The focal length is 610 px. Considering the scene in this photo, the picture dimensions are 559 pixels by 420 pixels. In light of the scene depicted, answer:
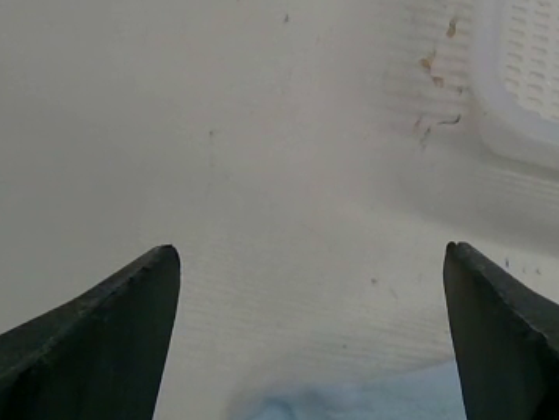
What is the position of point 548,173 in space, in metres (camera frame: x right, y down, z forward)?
(0.162, -0.022, 0.351)

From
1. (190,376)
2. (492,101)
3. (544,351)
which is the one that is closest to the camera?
(544,351)

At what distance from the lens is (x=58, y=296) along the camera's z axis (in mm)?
327

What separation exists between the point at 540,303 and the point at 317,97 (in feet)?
0.895

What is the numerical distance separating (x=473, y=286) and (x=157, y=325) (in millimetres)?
67

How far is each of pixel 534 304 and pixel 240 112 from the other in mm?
274

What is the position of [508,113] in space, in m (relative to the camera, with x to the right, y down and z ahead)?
(0.098, -0.041, 0.250)

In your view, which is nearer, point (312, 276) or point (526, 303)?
point (526, 303)

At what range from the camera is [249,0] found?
37.8cm

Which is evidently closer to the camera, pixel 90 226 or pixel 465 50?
pixel 90 226

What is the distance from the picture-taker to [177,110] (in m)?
0.357

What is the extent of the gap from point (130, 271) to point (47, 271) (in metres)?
0.220

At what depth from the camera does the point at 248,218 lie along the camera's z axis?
34.0 cm

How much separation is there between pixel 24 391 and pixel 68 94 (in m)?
0.303

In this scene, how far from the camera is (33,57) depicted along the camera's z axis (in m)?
0.363

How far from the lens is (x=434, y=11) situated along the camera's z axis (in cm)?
38.0

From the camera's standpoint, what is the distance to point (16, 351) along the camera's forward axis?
91 mm

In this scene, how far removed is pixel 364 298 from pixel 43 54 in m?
0.232

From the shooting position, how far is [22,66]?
14.23 inches

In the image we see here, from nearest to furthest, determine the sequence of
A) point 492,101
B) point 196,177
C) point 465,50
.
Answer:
point 492,101
point 196,177
point 465,50

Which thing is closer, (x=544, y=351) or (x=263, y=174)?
(x=544, y=351)

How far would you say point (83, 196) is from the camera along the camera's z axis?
1.120 ft

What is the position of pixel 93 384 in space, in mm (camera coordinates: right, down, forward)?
(-29, 27, 102)
